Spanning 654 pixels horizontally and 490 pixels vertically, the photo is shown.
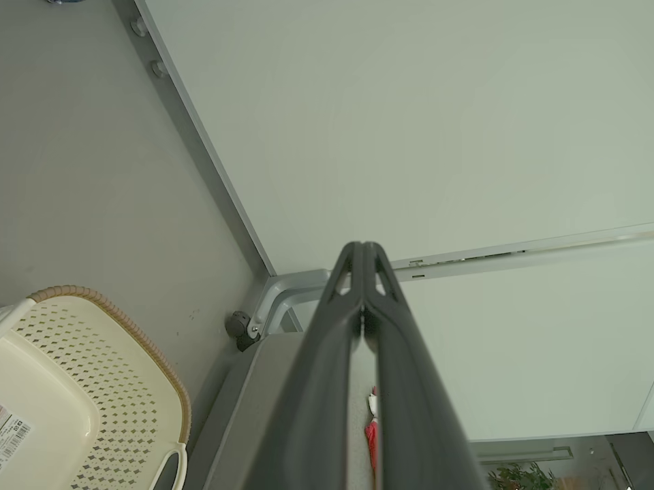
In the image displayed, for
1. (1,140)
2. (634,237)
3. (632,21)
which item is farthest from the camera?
(634,237)

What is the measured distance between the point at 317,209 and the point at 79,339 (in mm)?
536

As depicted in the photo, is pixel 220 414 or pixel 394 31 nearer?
pixel 394 31

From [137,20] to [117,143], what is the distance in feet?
0.93

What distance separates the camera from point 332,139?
727 mm

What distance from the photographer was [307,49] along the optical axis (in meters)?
0.63

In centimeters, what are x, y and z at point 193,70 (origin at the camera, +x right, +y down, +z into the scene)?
(-27.1, -35.7, 68.4)

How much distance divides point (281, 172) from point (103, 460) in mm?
605

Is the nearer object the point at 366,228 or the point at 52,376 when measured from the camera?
the point at 52,376

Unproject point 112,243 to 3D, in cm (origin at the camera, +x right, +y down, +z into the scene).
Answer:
(-36.8, -0.3, 59.4)

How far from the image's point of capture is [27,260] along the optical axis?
46.9 cm

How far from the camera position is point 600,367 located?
3.397 feet

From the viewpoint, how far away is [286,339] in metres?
0.78

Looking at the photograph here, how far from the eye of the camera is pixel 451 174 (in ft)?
2.40

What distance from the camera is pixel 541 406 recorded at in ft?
3.93

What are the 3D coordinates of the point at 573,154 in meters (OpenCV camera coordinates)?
(0.525, -0.193, 0.660)

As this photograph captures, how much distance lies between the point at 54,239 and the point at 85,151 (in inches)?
6.28

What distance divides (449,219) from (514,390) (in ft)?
2.59

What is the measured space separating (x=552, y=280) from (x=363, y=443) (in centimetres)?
65.4

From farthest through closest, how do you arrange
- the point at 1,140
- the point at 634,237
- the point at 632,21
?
the point at 634,237, the point at 632,21, the point at 1,140

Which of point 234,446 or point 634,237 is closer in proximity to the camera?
point 234,446

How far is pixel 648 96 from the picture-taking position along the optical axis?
567mm

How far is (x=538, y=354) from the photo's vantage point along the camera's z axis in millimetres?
1035
